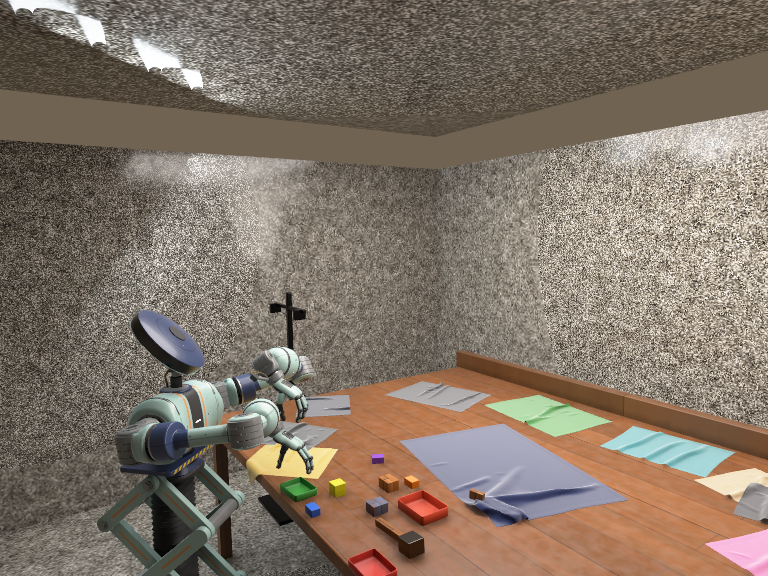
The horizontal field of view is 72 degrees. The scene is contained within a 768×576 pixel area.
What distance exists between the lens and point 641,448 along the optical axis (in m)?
2.201

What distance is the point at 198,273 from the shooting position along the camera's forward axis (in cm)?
348.6

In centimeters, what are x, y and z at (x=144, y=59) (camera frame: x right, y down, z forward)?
(-116.5, -111.2, 256.4)

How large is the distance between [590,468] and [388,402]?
1139mm

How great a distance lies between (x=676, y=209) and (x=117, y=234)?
10.568ft

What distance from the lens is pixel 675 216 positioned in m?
2.849

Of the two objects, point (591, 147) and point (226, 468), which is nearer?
point (226, 468)

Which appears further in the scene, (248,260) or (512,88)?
(248,260)

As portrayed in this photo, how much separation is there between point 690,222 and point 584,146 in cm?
82.2

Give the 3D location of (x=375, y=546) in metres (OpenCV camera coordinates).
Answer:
(-0.025, 0.757, 1.543)

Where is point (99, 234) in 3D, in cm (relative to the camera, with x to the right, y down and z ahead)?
(-170.3, -32.0, 315.4)

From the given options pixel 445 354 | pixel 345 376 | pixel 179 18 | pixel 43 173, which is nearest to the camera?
pixel 179 18

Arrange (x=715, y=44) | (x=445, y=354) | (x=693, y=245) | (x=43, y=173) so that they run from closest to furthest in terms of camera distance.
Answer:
(x=715, y=44), (x=693, y=245), (x=43, y=173), (x=445, y=354)

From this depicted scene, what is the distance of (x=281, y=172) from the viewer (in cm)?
374.8

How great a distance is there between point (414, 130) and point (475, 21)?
2285mm

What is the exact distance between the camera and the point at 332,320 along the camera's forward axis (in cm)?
406.3

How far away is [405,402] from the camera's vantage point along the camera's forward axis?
9.373 feet

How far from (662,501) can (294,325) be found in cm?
269.2

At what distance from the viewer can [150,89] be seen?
10.114ft

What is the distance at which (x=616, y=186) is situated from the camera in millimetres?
3125

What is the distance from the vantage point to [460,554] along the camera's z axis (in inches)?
58.97

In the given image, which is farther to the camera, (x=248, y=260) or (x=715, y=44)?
(x=248, y=260)

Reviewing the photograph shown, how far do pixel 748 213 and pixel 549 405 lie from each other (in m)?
1.344
